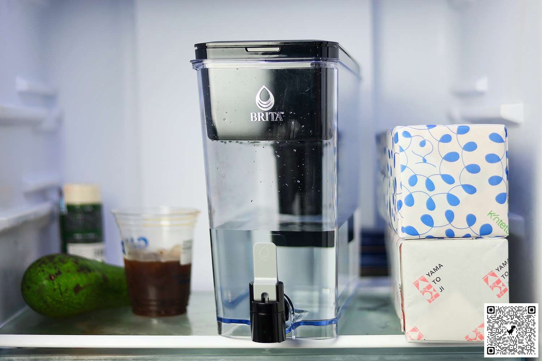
Check the length of the clear plastic cup. Answer in cm.
11.0 centimetres.
How far is it from the avocado located at (72, 285) over to the black dispenser lid located at (275, 51), in cm?
31.3 centimetres.
For a two-finger grasp, how wide is the brita water filter dispenser, in cm?
14.1 centimetres.
Does the green bottle have a width larger than 3 centimetres? Write 1 for yes and 0 for no.
1
What's the actual width across the avocado, in cm?
6.0 centimetres.
